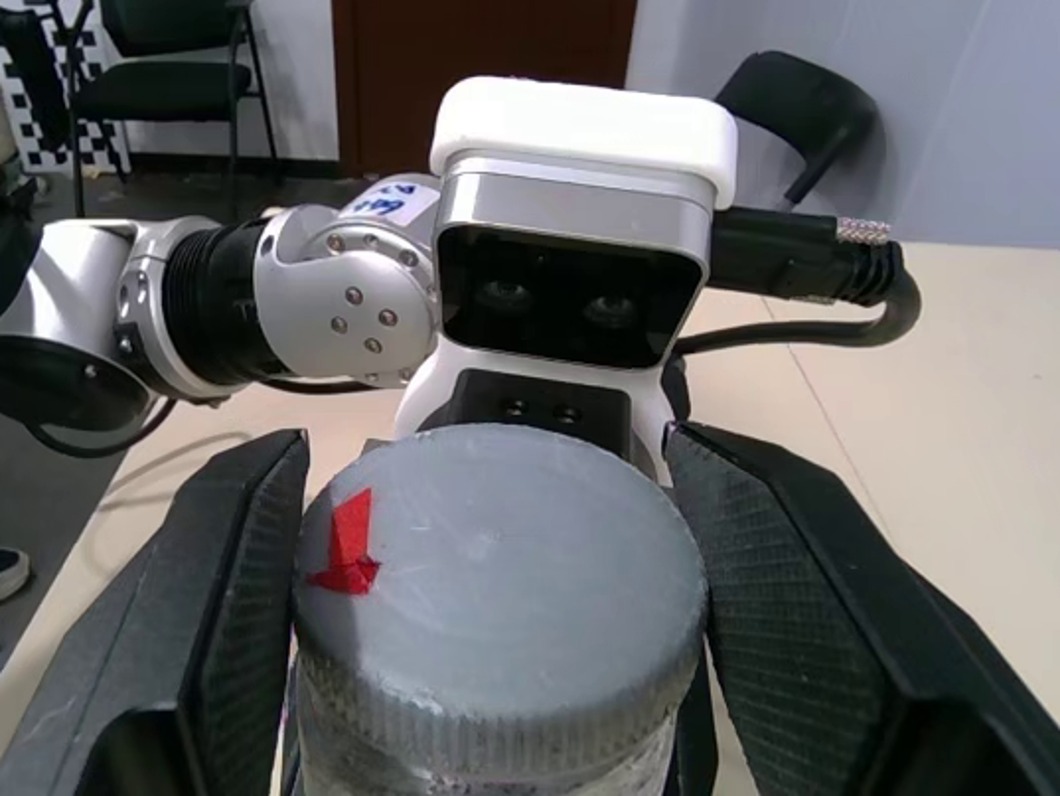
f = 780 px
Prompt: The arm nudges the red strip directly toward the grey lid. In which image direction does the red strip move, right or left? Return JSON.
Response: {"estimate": "right"}

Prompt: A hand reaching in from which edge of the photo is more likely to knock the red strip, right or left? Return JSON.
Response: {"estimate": "left"}

